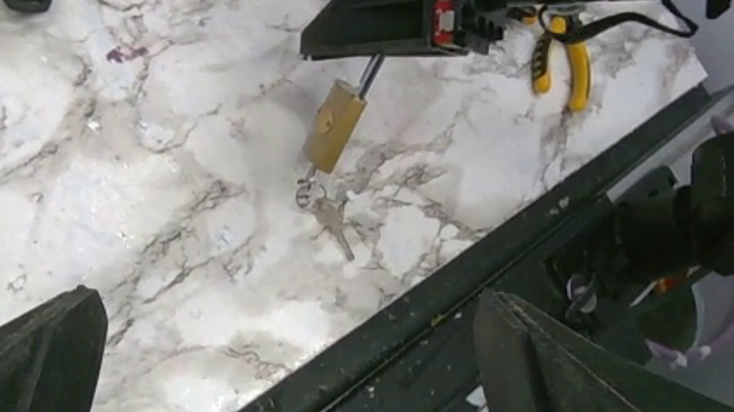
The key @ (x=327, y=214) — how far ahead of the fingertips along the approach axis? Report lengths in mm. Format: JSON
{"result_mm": 200}
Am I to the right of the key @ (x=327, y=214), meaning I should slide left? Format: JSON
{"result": false}
